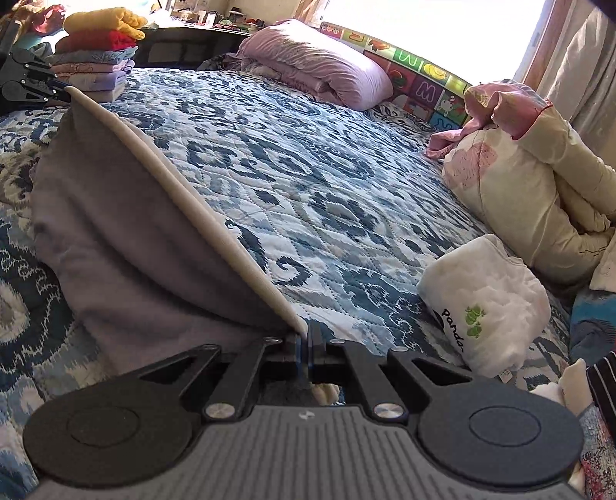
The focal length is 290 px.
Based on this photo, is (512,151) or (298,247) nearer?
(298,247)

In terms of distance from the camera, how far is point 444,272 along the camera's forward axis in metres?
0.278

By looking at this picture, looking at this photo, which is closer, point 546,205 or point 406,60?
point 546,205

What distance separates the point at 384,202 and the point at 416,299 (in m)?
0.213

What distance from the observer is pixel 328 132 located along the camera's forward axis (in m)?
0.694

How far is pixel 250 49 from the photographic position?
3.416 ft

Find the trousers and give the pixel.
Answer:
[127,239]

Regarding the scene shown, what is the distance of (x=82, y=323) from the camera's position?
0.543ft

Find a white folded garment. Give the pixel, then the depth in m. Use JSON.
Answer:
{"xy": [485, 304], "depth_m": 0.252}

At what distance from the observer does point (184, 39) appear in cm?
149.7

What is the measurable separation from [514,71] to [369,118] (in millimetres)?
1040

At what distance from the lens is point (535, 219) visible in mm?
473

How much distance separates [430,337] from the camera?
282 millimetres

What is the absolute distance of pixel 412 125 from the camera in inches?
51.95

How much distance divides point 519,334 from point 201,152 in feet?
1.594

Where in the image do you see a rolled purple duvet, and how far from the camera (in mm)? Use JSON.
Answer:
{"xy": [320, 69], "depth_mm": 994}

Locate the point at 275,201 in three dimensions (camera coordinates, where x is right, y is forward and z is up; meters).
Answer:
(-0.038, 0.362, 0.075)

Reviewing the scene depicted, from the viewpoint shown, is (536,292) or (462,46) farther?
(462,46)

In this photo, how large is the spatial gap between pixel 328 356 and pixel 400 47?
172.3cm

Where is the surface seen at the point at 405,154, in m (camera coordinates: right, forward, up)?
(0.327, 0.846, 0.344)
